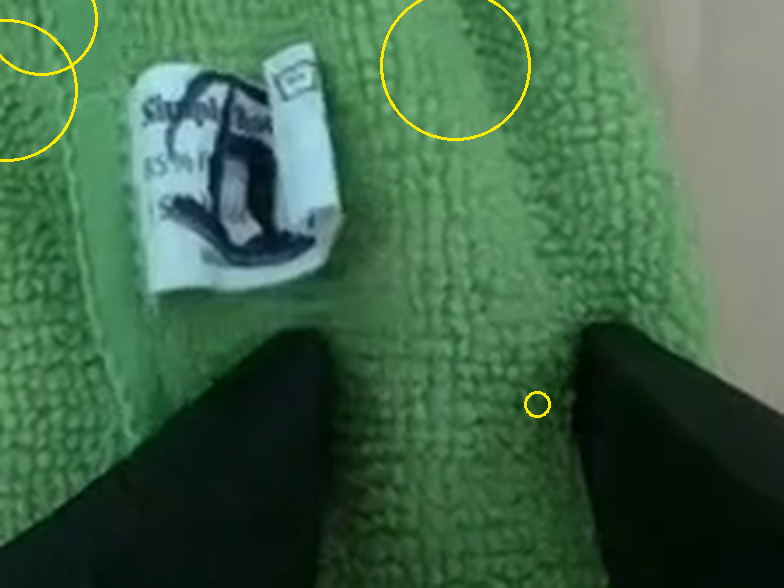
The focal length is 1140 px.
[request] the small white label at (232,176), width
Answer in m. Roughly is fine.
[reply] 0.02 m
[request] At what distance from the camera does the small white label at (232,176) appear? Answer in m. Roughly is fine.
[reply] 0.10 m
